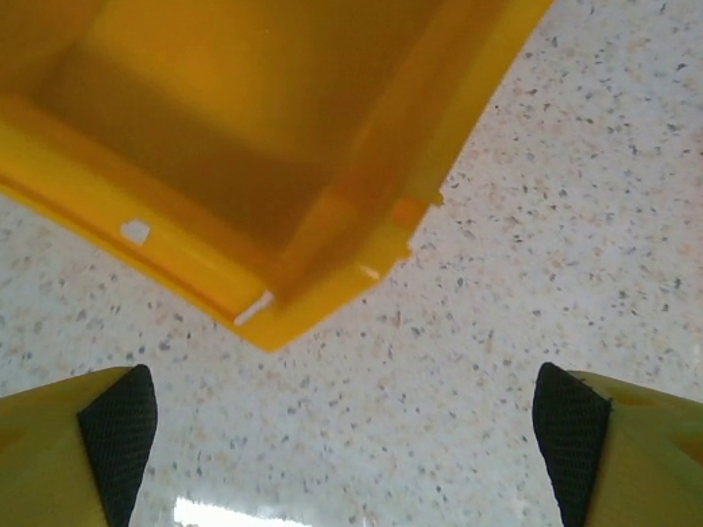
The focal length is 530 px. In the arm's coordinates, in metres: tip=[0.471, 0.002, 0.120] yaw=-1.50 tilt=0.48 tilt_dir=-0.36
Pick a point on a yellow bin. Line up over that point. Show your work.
Yellow bin: at (111, 194)
Going straight down, the gripper lands at: (309, 325)
Gap right in the picture ≈ -0.053 m
Gap up in the picture ≈ 0.035 m
Picture right, in the arm's axes = (cos(yaw), sin(yaw)) = (cos(-1.50), sin(-1.50)) = (0.071, -0.997)
Picture up, in the arm's axes = (-sin(yaw), cos(yaw)) = (0.997, 0.071)
Move = gap right × picture right + gap up × picture up = -0.053 × (0.071, -0.997) + 0.035 × (0.997, 0.071) = (0.031, 0.055) m
New position = tip + move = (0.471, 0.002) + (0.031, 0.055) = (0.502, 0.057) m
Distance to move = √(0.031² + 0.055²) = 0.063 m
Lined up to begin with (within 0.02 m)? 0.063 ≥ 0.02, so no
